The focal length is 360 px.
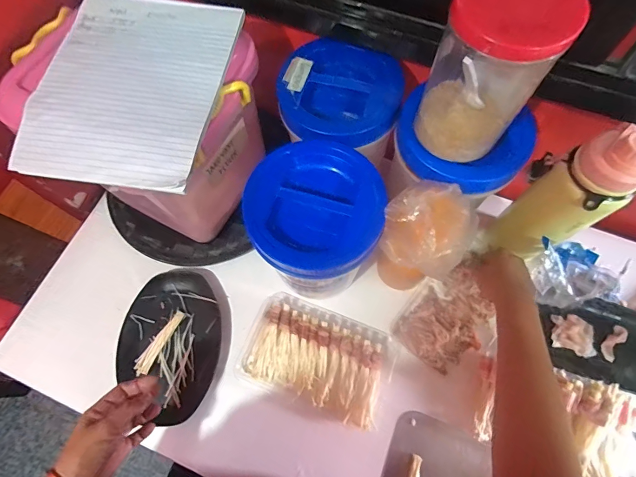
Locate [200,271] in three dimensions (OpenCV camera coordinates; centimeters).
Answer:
(-19.9, 5.6, 61.3)

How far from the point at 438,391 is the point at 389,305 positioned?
14.6 cm

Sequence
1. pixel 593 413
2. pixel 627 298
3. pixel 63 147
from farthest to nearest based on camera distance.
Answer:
pixel 627 298 → pixel 593 413 → pixel 63 147

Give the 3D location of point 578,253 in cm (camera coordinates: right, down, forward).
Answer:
(41.0, 2.4, 57.2)

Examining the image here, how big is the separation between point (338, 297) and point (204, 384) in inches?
9.81

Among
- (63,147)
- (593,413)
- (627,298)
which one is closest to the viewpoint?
(63,147)

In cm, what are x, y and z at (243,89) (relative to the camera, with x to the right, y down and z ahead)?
(-8.9, -18.0, 43.8)

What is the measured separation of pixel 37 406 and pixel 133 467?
432 mm

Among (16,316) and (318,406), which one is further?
(16,316)

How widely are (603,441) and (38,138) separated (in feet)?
2.586

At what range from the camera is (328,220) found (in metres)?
0.424

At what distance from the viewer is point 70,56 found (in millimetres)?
424

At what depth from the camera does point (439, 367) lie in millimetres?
553

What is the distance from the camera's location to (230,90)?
0.420 meters

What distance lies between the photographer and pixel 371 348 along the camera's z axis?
21.59 inches

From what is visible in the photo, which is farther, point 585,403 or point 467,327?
point 467,327

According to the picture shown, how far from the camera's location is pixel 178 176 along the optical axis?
35.8 centimetres

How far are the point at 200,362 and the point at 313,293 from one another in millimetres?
207

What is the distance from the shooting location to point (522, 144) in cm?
42.7

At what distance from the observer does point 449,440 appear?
52.2cm

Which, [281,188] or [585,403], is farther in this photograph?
[585,403]

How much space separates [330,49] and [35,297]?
628 mm

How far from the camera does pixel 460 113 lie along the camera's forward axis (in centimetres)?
41.3
